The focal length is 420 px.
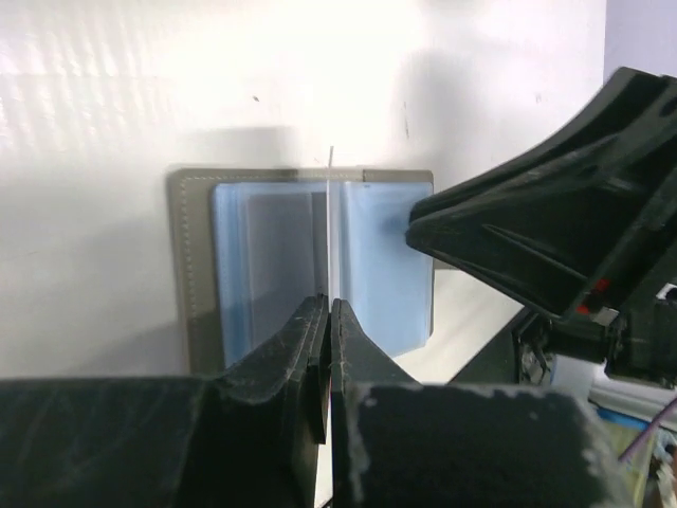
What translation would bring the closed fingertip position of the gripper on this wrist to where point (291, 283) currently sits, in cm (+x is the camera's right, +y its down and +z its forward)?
(-1.8, -0.5, 3.0)

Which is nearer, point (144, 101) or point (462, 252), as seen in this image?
point (144, 101)

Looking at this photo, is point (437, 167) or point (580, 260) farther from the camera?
point (437, 167)

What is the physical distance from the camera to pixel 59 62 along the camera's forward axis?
0.117 metres

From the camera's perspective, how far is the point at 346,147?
8.22 inches

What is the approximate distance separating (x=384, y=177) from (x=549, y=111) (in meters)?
0.299

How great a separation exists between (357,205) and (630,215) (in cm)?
11.5

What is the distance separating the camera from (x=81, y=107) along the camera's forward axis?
0.401ft

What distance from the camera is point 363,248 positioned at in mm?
211

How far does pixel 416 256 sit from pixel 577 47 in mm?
422

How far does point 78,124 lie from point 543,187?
0.169 m

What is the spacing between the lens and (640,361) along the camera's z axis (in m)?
0.385

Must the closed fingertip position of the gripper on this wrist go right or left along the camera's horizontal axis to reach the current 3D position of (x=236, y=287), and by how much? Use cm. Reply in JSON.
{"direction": "left", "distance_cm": 3.6}

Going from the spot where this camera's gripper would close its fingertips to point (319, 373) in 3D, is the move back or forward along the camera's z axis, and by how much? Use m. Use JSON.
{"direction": "back", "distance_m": 0.051}

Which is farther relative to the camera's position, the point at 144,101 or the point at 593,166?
the point at 593,166

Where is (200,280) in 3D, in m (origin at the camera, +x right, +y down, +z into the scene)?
(-0.053, 0.009, 0.153)

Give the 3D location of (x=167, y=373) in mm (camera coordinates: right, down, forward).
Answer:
(-64, 42, 150)

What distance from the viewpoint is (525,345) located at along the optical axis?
424 mm

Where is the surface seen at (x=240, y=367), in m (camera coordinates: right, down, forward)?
(-0.020, 0.022, 0.083)

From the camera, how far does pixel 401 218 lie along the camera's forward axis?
0.227 meters

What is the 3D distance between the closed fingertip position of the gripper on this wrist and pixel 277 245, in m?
0.038

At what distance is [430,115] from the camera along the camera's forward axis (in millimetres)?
263

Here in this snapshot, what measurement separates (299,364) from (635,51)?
720 mm

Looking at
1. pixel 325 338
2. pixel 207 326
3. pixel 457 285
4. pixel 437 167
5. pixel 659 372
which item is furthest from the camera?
pixel 659 372

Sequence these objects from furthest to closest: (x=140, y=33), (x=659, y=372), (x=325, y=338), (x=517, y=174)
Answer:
1. (x=659, y=372)
2. (x=517, y=174)
3. (x=140, y=33)
4. (x=325, y=338)

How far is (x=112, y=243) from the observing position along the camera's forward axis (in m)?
0.132

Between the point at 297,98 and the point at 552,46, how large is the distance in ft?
1.207
